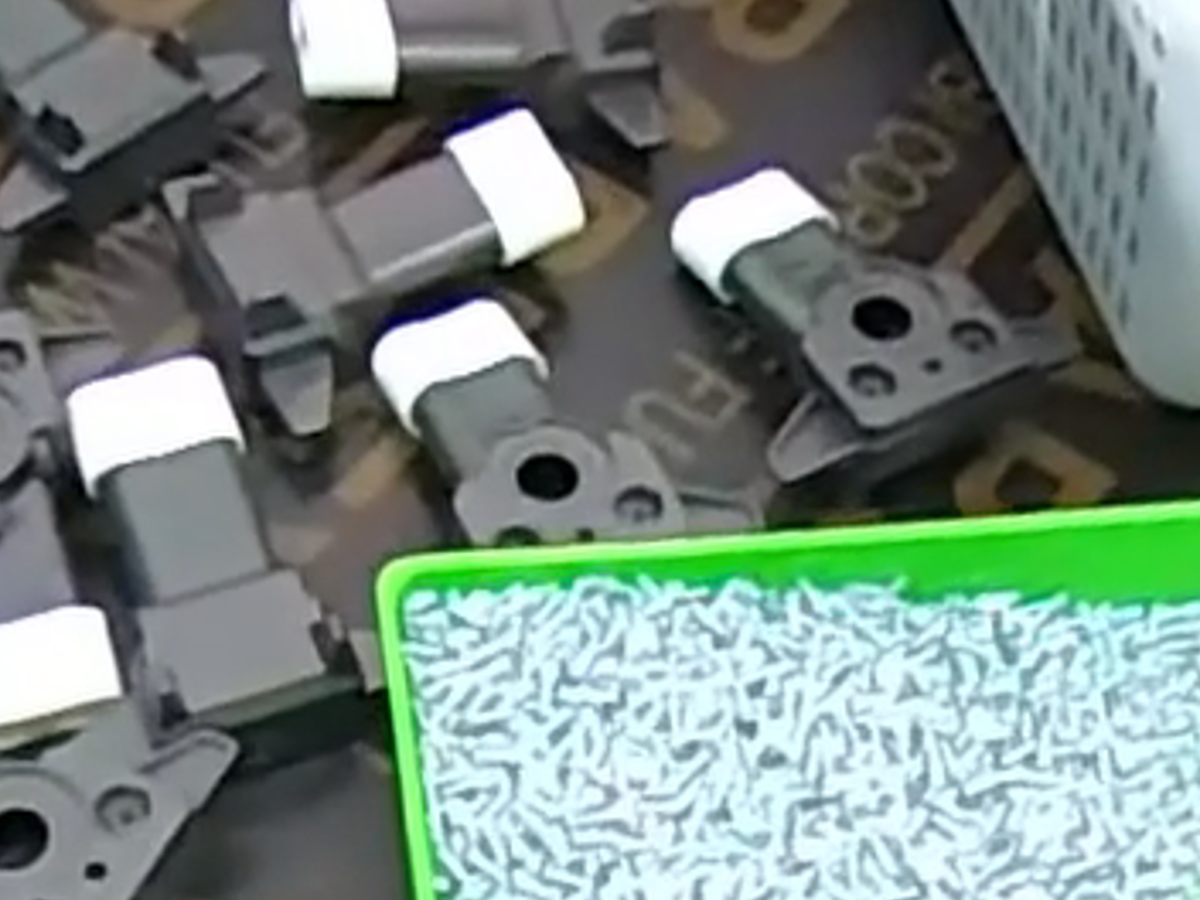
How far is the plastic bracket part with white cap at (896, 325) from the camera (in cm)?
36.9
